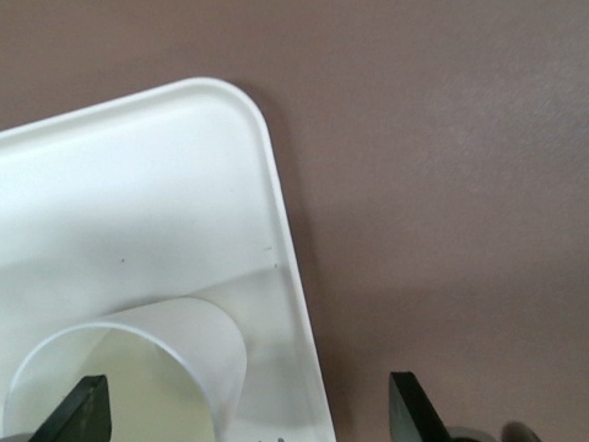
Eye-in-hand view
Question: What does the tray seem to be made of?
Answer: The tray seems to be made of plastic.

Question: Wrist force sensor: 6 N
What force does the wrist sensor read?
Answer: The wrist force sensor reads 6 N.

Question: I need the actual distance from the tray at pixel (131,183) to the point at (61,129), not the on-screen one. [centimeters]
Answer: Roughly 4.7cm

Question: dist the point at (157,373) to the point at (365,92) (centimeters)?
Answer: Roughly 16.9cm

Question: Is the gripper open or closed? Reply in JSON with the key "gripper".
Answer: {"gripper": "open"}

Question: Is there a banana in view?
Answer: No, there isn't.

